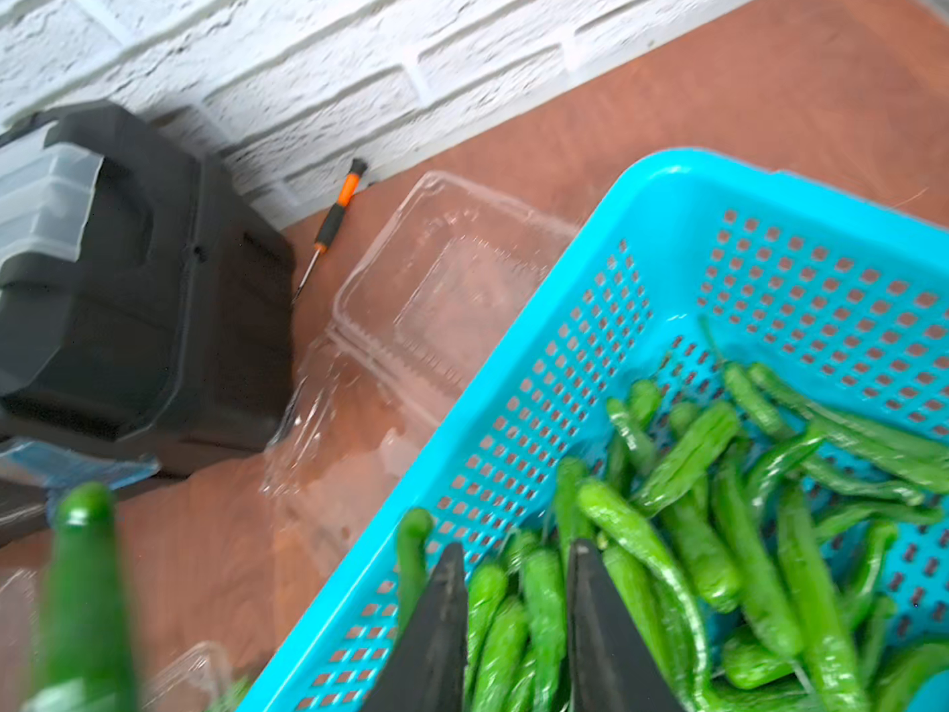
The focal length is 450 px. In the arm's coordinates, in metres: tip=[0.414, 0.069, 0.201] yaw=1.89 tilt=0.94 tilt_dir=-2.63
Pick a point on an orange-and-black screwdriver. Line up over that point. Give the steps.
Orange-and-black screwdriver: pixel (335, 222)
Going straight down, the gripper lands at: (615, 561)
Gap right in the image ~ -0.236 m
Gap up in the image ~ 0.258 m
Image right, in the arm's axes = (cos(yaw), sin(yaw)) = (cos(1.89), sin(1.89)) = (-0.314, 0.949)
Image up, in the arm's axes = (-sin(yaw), cos(yaw)) = (-0.949, -0.314)
Move = gap right * image right + gap up * image up = -0.236 * (-0.314, 0.949) + 0.258 * (-0.949, -0.314) = (-0.171, -0.305) m
Target = tip + move = (0.414, 0.069) + (-0.171, -0.305) = (0.243, -0.236) m
Length of the move = sqrt((-0.171)**2 + (-0.305)**2) = 0.350 m
Lined up to begin with (within 0.02 m)? 0.350 >= 0.02, so no
